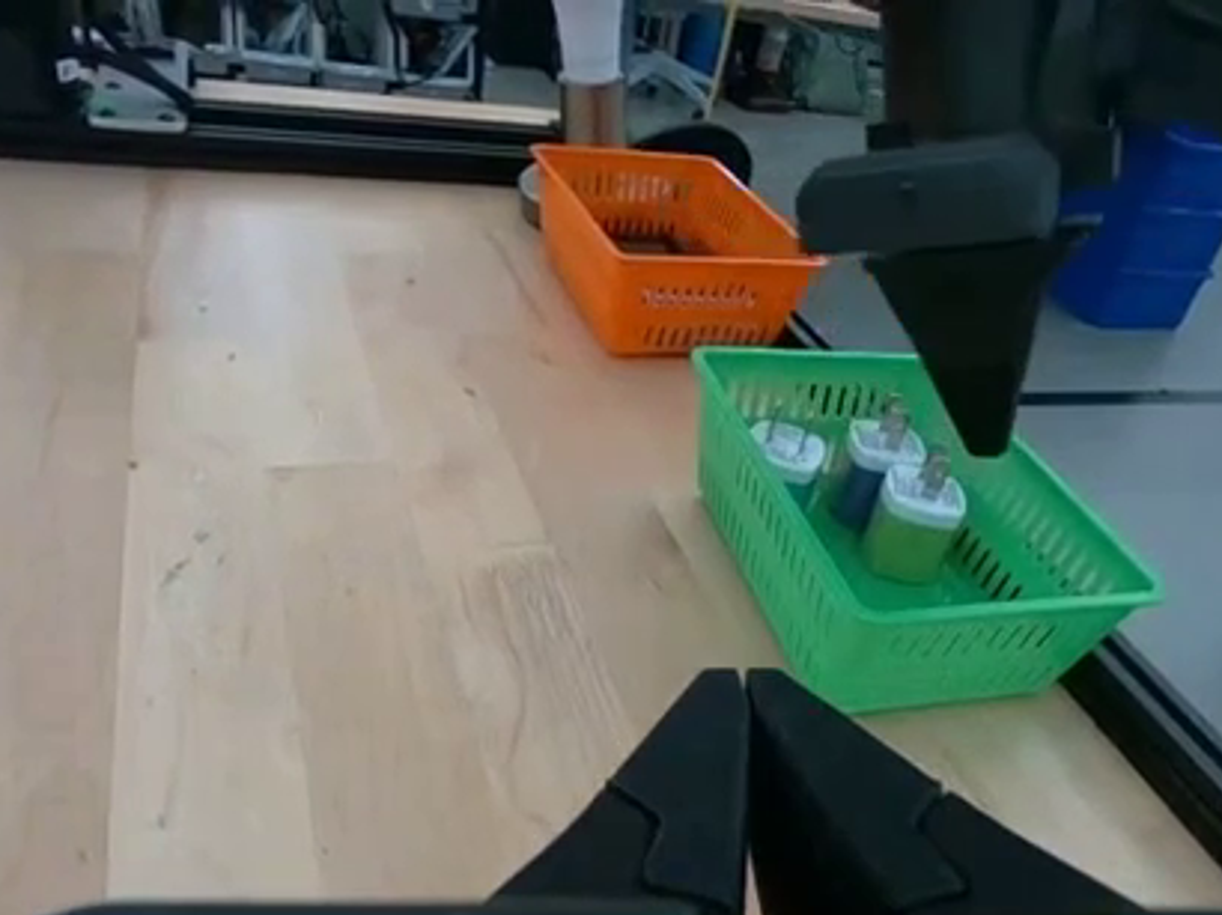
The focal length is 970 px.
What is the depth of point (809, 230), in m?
0.230
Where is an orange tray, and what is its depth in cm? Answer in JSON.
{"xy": [672, 302], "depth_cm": 45.3}
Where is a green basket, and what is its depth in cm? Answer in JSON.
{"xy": [976, 636], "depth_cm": 28.6}
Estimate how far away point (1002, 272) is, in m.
0.259
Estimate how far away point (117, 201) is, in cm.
51.9
